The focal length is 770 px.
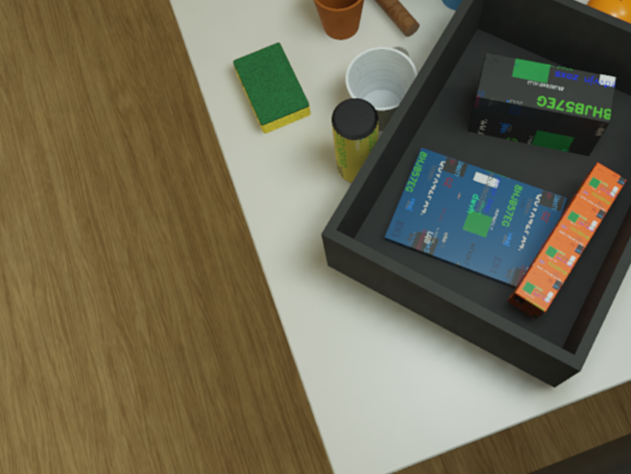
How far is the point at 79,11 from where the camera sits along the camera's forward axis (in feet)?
6.933

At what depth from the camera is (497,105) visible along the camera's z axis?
0.901 metres

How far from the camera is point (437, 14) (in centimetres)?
104.6

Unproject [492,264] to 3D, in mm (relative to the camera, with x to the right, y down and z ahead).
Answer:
(211, 33, 911)

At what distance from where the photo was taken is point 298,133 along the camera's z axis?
1003mm

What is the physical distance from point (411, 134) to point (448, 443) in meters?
0.375

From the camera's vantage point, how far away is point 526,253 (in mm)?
913

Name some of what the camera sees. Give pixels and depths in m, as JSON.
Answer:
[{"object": "box", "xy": [542, 104], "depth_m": 0.885}, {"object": "sponge", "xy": [272, 87], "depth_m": 0.993}]

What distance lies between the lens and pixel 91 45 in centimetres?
207.3

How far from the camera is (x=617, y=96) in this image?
3.224 ft

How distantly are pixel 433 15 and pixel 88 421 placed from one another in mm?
1211

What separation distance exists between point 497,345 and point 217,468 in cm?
102.0

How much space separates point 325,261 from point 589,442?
1.003 meters

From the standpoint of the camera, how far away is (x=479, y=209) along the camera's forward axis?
0.935 metres

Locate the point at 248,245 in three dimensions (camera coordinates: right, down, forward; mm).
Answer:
(-162, 21, 1855)
